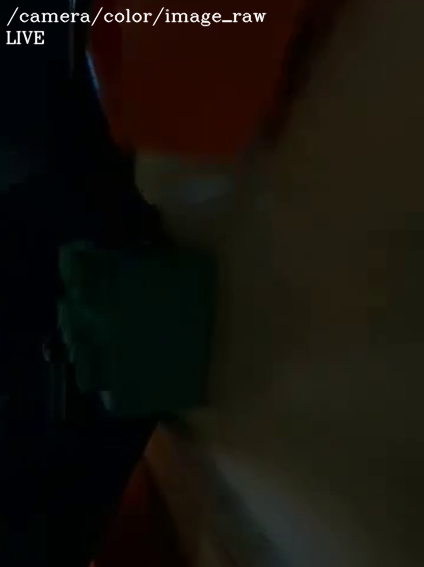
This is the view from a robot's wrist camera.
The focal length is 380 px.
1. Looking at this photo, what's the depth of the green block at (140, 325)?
The depth of the green block at (140, 325) is 2.8 inches.
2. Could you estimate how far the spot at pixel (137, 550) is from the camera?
The z-distance from the camera to the spot at pixel (137, 550) is 3.3 inches.
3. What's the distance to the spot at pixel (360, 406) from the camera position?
The camera sees the spot at pixel (360, 406) at a depth of 1.7 inches.
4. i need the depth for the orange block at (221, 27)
The picture puts the orange block at (221, 27) at a depth of 1.8 inches.
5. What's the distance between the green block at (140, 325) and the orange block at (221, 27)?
The green block at (140, 325) and the orange block at (221, 27) sit about 1.9 inches from each other.
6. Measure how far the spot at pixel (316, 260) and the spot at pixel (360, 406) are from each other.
The straight-line distance between the spot at pixel (316, 260) and the spot at pixel (360, 406) is 0.7 inches.
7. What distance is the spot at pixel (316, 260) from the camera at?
The camera is separated from the spot at pixel (316, 260) by 1.9 inches.
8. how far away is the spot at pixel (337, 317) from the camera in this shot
From the viewpoint of this photo, the spot at pixel (337, 317) is 1.8 inches away.
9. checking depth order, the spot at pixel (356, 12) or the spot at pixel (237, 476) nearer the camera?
Of the spot at pixel (356, 12) and the spot at pixel (237, 476), the camera is closer to the spot at pixel (356, 12).
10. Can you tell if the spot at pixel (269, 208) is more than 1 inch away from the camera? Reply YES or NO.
YES.
